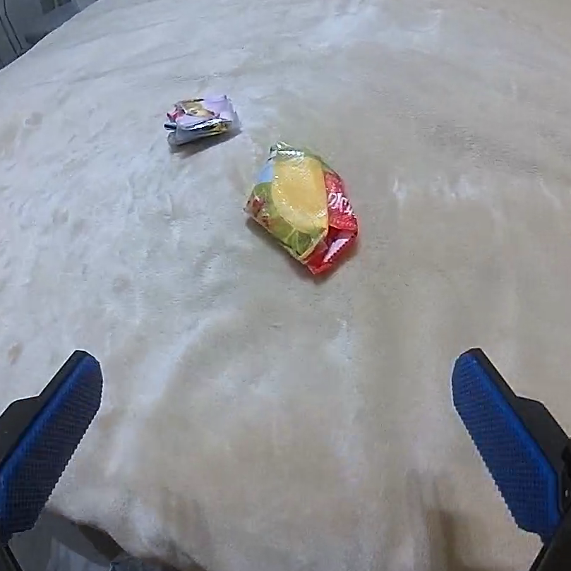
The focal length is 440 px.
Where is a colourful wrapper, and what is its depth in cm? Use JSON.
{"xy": [300, 203], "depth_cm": 22.5}
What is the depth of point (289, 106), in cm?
32.7
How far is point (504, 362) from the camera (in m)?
0.177
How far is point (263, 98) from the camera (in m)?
0.341
